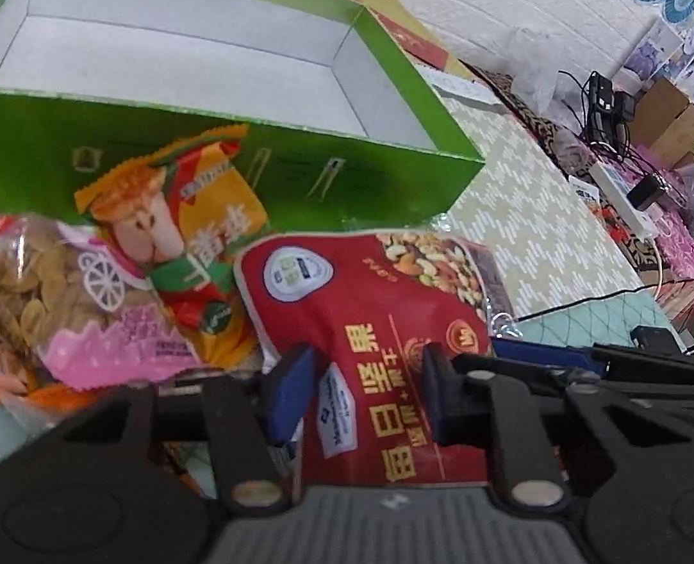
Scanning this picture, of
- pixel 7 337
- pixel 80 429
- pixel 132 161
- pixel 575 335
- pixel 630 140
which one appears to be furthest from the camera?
pixel 630 140

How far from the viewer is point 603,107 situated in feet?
3.273

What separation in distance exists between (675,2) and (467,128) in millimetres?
1215

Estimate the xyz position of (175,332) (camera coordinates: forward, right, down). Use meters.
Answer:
(0.171, -0.064, 0.020)

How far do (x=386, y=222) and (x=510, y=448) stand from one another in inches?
8.09

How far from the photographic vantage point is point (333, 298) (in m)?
0.157

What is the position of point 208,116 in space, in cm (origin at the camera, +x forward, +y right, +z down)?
(17.1, -5.5, -6.2)

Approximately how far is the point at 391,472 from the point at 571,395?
6.6 cm

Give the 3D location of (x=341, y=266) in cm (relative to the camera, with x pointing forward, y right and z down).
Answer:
(16.6, -0.2, -0.5)

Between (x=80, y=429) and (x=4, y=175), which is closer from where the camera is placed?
(x=80, y=429)

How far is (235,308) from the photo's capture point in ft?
0.617

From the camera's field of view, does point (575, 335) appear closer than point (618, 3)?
Yes

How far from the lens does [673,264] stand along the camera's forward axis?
79.0 cm

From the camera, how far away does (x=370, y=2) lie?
2.057 ft

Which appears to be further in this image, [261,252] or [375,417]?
[261,252]

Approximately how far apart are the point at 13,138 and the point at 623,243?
2.611 ft

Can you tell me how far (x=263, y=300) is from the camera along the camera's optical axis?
16.2 centimetres

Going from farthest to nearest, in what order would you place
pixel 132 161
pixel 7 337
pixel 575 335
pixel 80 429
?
pixel 575 335 > pixel 132 161 > pixel 7 337 > pixel 80 429

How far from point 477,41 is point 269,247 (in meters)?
0.992

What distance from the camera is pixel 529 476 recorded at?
0.063 meters

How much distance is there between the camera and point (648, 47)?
3.727ft

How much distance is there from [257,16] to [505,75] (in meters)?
0.790

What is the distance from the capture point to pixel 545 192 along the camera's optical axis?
17.68 inches
